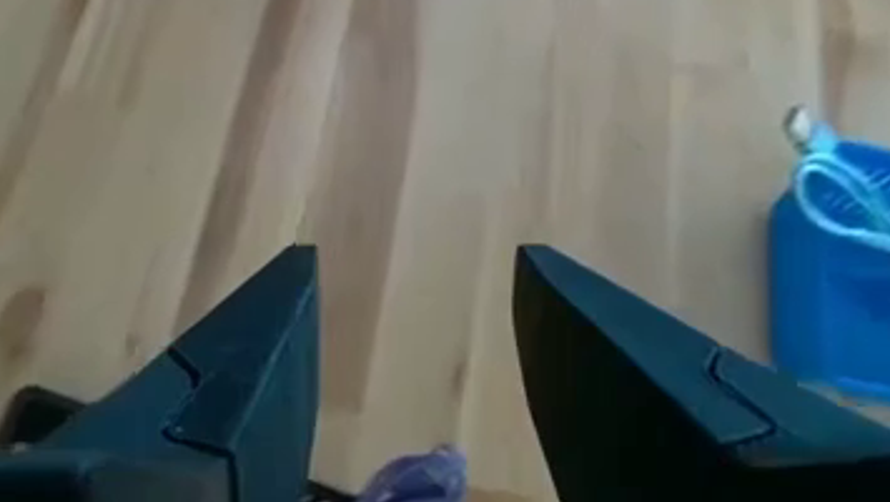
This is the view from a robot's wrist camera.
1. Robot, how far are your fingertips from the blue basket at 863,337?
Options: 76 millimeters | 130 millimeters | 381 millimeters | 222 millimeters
381 millimeters
